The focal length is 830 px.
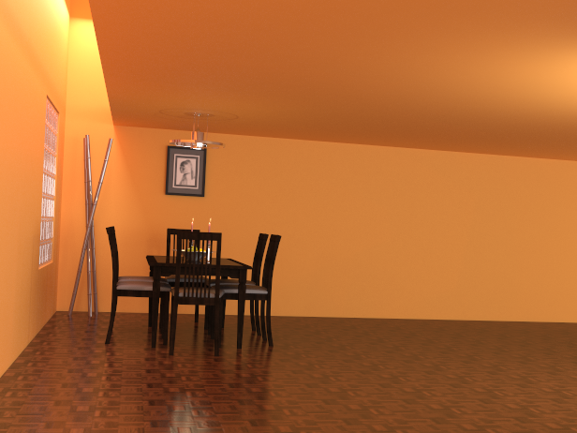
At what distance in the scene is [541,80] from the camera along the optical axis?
4404mm

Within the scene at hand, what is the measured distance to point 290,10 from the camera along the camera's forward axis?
3.34 m

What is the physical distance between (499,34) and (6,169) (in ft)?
8.25

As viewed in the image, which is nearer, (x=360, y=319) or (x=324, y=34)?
(x=324, y=34)

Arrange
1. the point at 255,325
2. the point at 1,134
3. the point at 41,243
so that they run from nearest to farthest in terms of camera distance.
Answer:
the point at 1,134, the point at 41,243, the point at 255,325

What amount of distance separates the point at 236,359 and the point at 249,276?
2707 mm

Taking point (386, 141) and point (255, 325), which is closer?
point (255, 325)

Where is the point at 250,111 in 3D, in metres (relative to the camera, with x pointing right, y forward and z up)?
(-0.28, 6.29, 0.79)

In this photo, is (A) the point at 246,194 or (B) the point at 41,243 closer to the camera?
(B) the point at 41,243

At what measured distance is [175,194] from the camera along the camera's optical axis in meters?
7.85

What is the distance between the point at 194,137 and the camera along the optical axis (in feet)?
21.5

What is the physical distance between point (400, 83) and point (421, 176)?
362cm

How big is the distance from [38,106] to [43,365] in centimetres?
178

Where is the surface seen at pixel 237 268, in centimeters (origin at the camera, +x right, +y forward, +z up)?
(-35, 573, -36)

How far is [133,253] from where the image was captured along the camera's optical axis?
25.6 feet

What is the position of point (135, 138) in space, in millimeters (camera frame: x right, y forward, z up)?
(-1405, 7807, 718)

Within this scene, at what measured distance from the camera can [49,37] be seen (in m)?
6.05

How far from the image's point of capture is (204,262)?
596 cm

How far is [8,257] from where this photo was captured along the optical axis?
4543 mm

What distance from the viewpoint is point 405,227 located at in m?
8.28

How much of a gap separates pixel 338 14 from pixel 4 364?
8.64 feet

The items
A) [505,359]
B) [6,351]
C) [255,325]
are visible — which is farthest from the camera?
[255,325]

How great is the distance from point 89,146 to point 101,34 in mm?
3522
